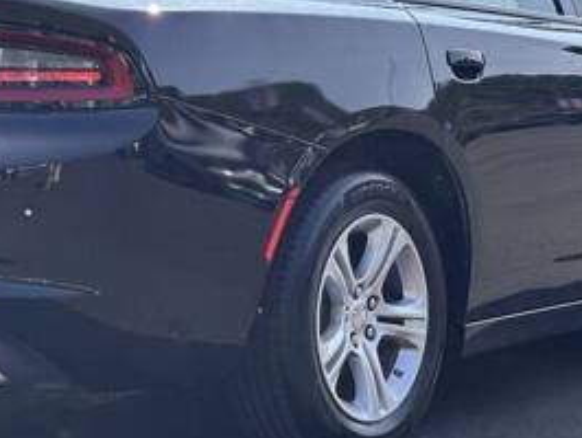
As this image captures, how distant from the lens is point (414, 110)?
4.52 meters

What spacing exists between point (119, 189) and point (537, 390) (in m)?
2.23

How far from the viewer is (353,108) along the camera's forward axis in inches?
171

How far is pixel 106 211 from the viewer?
3.80 metres

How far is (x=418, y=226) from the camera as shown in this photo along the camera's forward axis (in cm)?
463

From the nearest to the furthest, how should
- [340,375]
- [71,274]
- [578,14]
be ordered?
[71,274]
[340,375]
[578,14]

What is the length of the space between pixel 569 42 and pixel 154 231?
1.81 meters

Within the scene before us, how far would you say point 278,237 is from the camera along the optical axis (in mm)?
4176

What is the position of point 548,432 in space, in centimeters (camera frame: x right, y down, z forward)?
(72, 60, 508)

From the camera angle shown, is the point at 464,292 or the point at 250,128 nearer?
the point at 250,128

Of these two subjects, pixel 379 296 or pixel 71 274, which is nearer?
pixel 71 274

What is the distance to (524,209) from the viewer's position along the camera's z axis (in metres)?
4.96

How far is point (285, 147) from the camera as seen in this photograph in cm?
414

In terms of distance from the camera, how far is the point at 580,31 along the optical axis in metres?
5.31

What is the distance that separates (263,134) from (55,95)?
0.52 metres

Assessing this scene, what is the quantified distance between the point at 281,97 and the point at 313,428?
815 millimetres

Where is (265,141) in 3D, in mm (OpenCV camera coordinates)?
(-58, -179, 4099)

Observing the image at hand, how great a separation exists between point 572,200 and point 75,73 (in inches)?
72.1

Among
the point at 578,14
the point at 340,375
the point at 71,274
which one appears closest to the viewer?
the point at 71,274

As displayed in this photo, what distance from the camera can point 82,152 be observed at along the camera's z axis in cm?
378

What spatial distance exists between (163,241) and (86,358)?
0.99 feet

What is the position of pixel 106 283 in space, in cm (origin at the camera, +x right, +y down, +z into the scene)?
(-40, 14, 384)

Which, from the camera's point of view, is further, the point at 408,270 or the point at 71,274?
the point at 408,270
